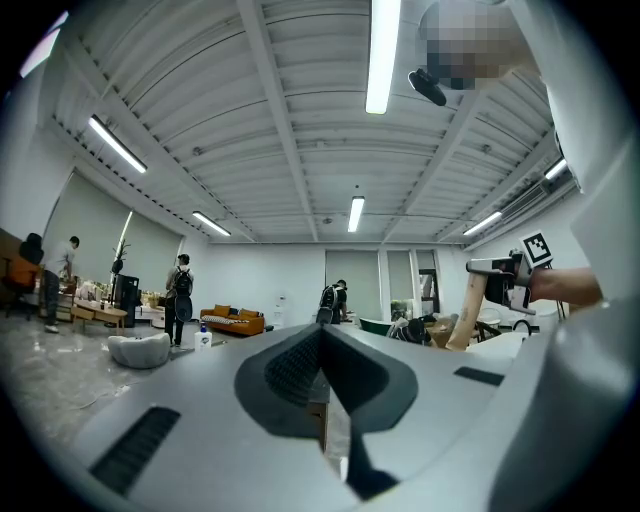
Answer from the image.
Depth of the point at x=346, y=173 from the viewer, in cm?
Its depth is about 207.1 cm.
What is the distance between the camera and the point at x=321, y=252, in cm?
435.3 cm.
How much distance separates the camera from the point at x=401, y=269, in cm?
The point at x=401, y=269 sits about 407.0 cm away.
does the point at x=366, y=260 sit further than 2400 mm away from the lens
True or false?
true
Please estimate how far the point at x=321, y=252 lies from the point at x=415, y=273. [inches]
approx 112.3 in
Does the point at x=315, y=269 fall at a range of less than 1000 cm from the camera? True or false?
true
